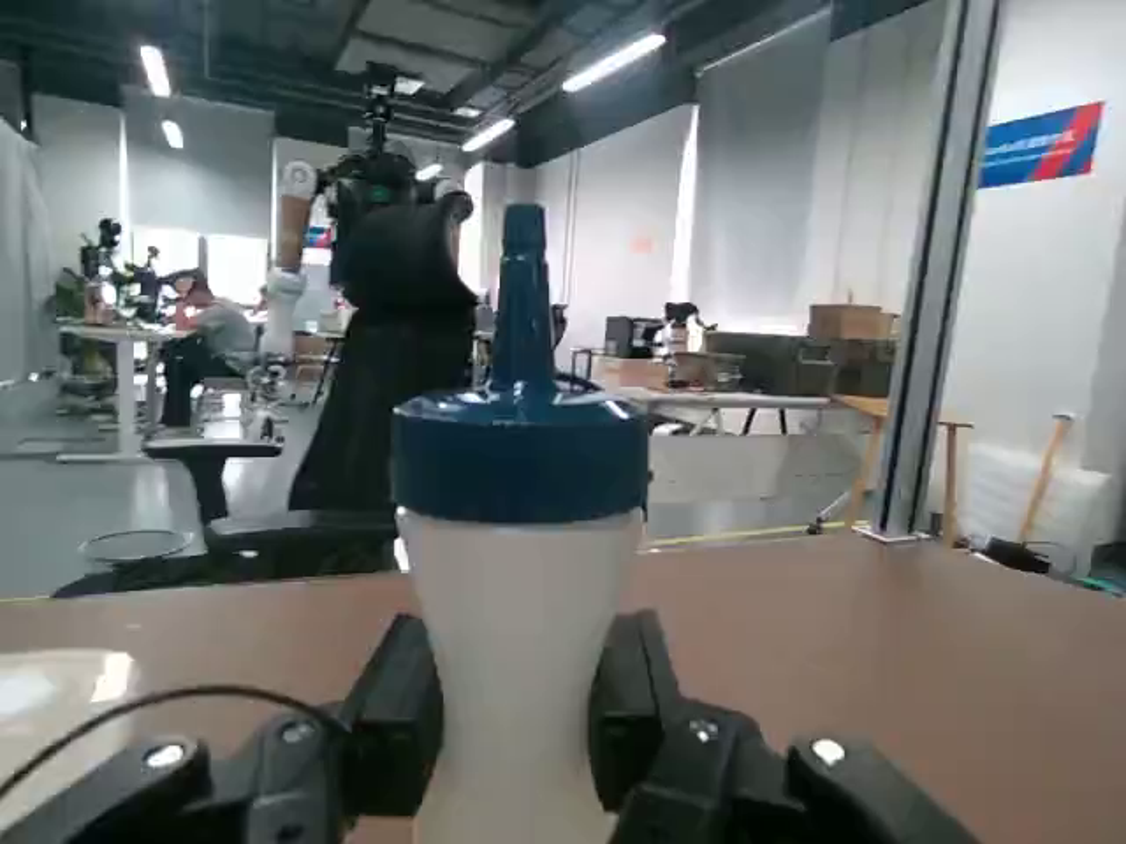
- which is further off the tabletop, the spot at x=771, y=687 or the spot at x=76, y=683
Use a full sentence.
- The one that's higher is the spot at x=76, y=683.
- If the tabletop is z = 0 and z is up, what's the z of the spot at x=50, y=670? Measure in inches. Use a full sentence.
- Measured up from the tabletop, the spot at x=50, y=670 is at 2.7 inches.
